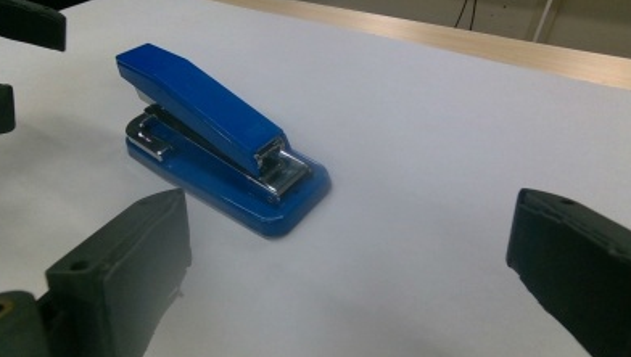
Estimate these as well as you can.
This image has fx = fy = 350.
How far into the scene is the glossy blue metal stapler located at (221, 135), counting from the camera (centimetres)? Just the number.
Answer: 16.7
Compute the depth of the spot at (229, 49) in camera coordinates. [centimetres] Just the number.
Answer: 32.4
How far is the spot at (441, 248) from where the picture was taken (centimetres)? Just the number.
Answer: 15.7
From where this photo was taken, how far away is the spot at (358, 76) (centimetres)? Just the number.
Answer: 27.2
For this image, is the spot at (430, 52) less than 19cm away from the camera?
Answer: no
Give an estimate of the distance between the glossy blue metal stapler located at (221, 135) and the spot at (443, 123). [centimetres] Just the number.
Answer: 13.9
